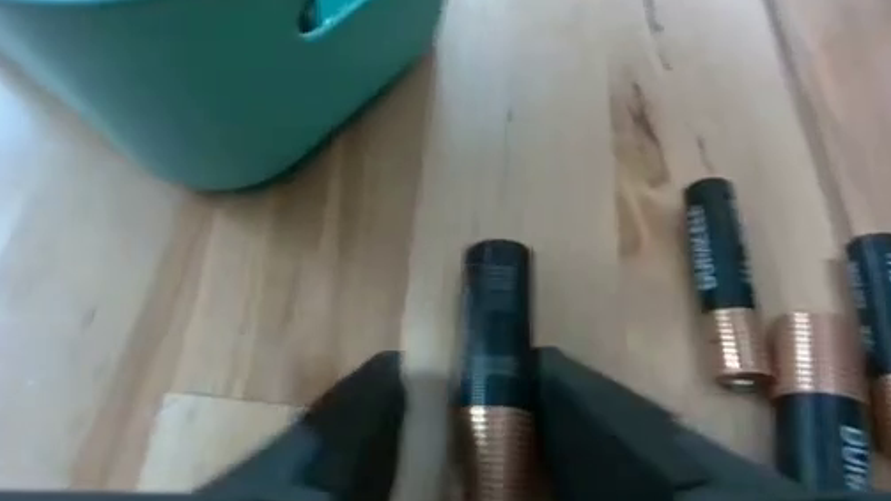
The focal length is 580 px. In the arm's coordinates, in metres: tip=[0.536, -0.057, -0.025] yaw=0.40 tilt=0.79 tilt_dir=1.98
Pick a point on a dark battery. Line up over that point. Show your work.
Dark battery: at (498, 376)
Where the gripper would land: (475, 378)
Error right in the picture ≈ 0.001 m
Error up in the picture ≈ -0.007 m
Picture right, in the arm's axes = (cos(yaw), sin(yaw)) = (cos(0.40), sin(0.40)) = (0.921, 0.389)
Picture up, in the arm's axes = (-sin(yaw), cos(yaw)) = (-0.389, 0.921)
Move = error right × picture right + error up × picture up = 0.001 × (0.921, 0.389) + (-0.007) × (-0.389, 0.921) = (0.004, -0.006) m
Goal = tip + move = (0.536, -0.057) + (0.004, -0.006) = (0.540, -0.063) m
Distance to move = √(0.004² + (-0.006)²) = 0.007 m
Lined up before moving (within 0.02 m)? 0.007 < 0.02, so yes
